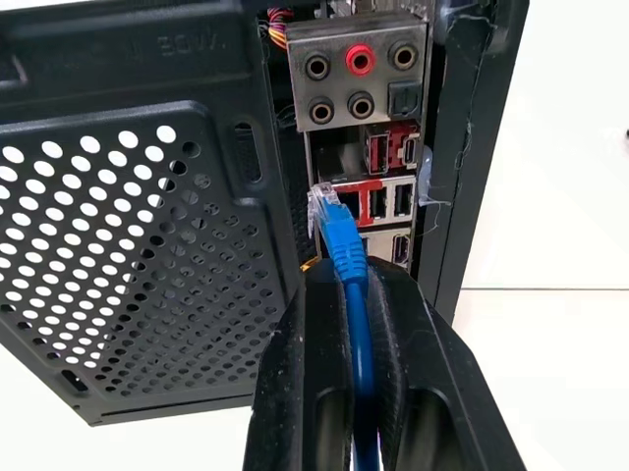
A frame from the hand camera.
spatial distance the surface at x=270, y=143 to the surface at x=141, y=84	35 millimetres
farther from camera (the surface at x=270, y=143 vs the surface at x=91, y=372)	the surface at x=91, y=372
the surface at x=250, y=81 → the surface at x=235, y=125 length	12 millimetres
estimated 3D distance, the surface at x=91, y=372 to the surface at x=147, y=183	96 millimetres
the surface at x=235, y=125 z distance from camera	101 millimetres
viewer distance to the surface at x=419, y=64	98 millimetres
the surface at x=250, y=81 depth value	95 millimetres
